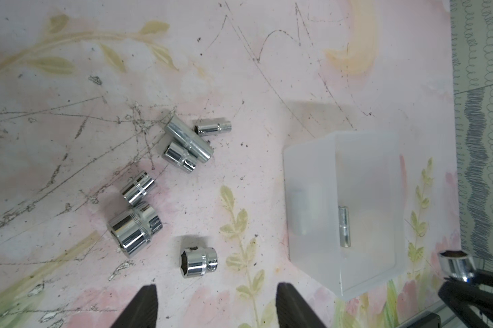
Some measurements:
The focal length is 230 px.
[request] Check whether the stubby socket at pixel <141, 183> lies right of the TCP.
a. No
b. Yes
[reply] a
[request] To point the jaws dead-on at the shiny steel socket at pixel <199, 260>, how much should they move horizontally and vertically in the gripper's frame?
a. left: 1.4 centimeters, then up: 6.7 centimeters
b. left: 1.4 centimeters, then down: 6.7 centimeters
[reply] b
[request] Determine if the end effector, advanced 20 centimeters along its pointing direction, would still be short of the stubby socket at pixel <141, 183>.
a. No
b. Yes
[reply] a
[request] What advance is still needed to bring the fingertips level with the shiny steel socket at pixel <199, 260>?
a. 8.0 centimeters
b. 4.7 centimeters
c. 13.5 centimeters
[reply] a
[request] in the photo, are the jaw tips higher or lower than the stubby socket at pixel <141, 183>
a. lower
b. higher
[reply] a
